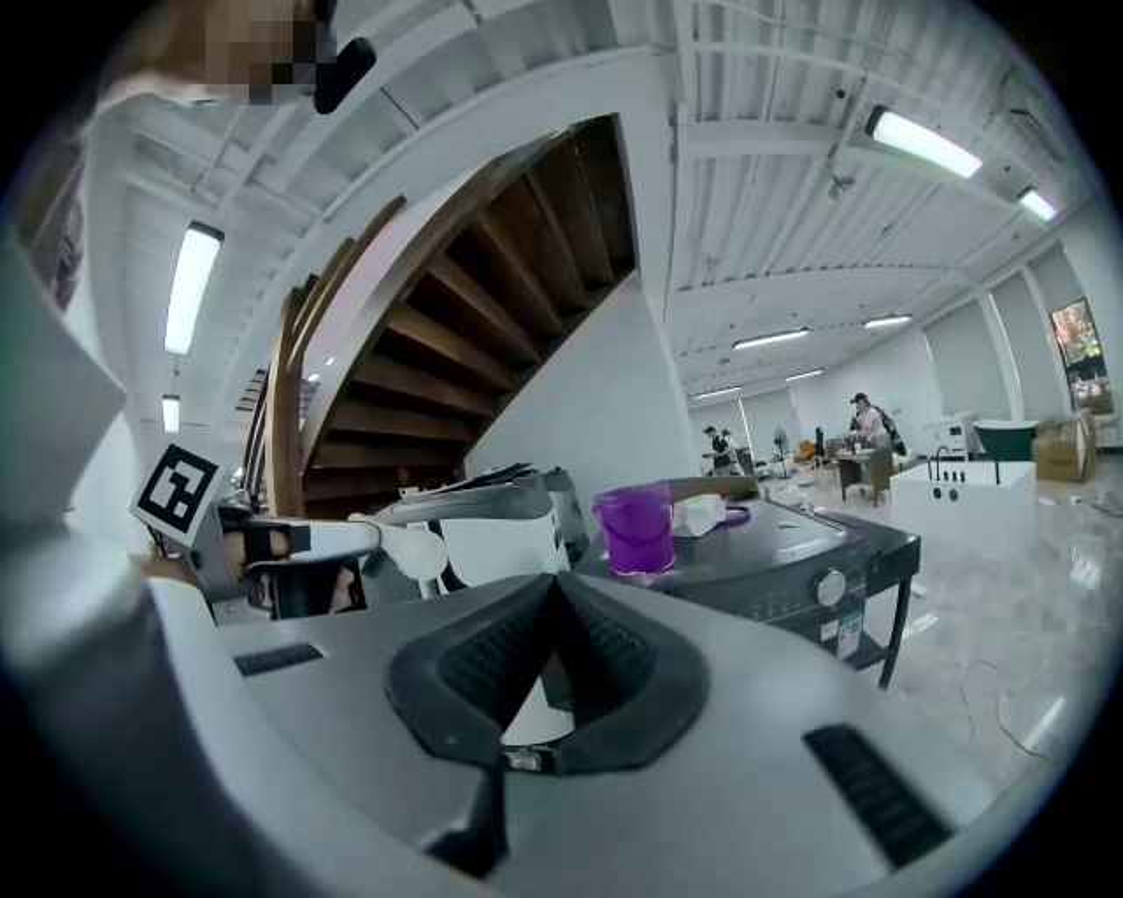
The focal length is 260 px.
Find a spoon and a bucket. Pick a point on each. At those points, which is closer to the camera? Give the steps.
Spoon: pixel (413, 548), depth ≈ 21.4 cm
Bucket: pixel (634, 527), depth ≈ 49.0 cm
Comparison: 21.4 < 49.0
Answer: spoon
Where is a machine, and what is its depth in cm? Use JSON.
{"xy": [797, 565], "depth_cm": 34.2}
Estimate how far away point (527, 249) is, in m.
1.209
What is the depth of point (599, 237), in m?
1.352
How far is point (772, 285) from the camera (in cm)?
207.1
